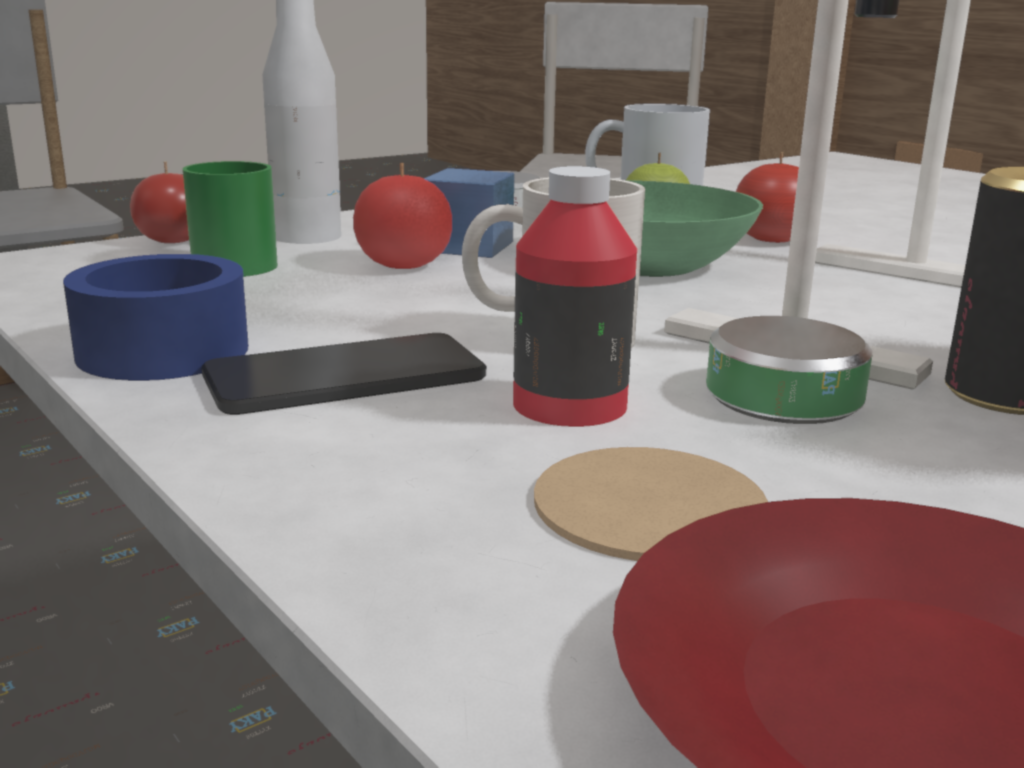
The Euclidean distance from the bottle near [574, 306] to point [119, 373] measures 26.0 cm.
Between the coaster near [635, 496] and the can near [788, 369], the one closer to the camera is the coaster.
The can near [788, 369] and the coaster near [635, 496] sit about 12.7 cm from each other.
Relative to the camera, point [261, 462] sits at a depth of 47.3 cm.
The distance separating point [248, 459] and point [261, 462] is roughly 0.7 cm.
Measured point to point, point [749, 3] and point [437, 130] are 230.8 cm apart.
